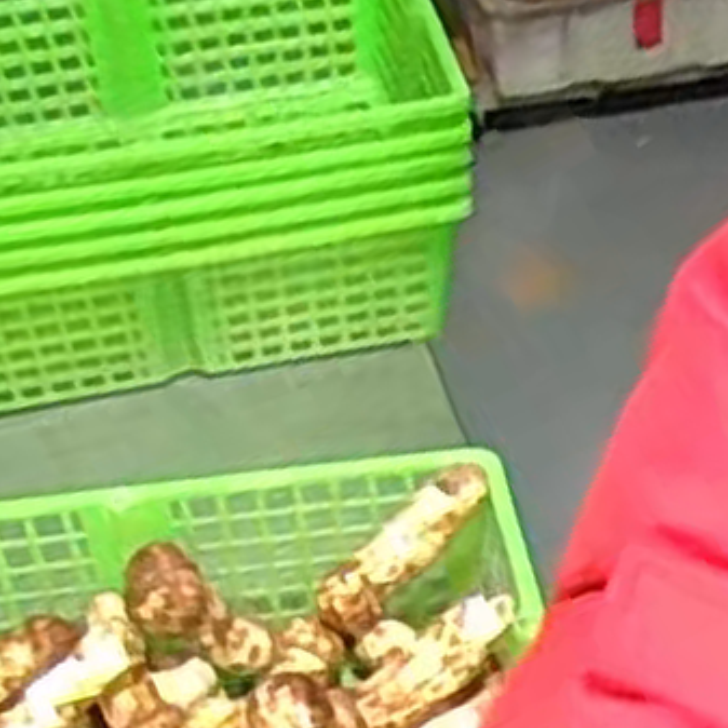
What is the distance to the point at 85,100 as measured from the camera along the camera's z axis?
99.4 centimetres

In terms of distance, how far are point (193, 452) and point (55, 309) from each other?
11.2 cm

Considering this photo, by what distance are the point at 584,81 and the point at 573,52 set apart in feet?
0.135

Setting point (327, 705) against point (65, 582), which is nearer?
point (327, 705)

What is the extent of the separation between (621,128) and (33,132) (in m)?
1.299

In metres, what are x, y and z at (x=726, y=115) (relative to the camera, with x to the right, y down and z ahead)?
(0.514, -0.351, 2.237)

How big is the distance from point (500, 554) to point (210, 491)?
13.2 centimetres

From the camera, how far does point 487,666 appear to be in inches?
24.98

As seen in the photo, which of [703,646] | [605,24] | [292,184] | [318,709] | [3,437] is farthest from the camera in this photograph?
[605,24]

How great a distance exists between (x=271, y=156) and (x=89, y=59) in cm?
23.3

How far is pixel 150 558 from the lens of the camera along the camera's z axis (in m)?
0.689

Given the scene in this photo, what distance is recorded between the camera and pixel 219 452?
901 millimetres

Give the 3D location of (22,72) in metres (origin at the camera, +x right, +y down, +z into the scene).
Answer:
(-0.207, -0.177, 0.988)

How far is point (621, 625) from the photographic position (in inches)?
14.03

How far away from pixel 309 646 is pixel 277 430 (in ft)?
0.695

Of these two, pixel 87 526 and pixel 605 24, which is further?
pixel 605 24

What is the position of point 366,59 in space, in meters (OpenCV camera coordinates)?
(0.002, -0.180, 0.950)

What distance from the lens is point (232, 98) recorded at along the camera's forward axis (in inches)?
38.92

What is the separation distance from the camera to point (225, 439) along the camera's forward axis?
0.900 m

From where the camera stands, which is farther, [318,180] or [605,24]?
[605,24]

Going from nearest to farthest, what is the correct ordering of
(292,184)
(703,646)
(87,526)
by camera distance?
(703,646) → (87,526) → (292,184)

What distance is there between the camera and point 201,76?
988mm

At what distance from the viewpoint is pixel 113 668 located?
2.227ft
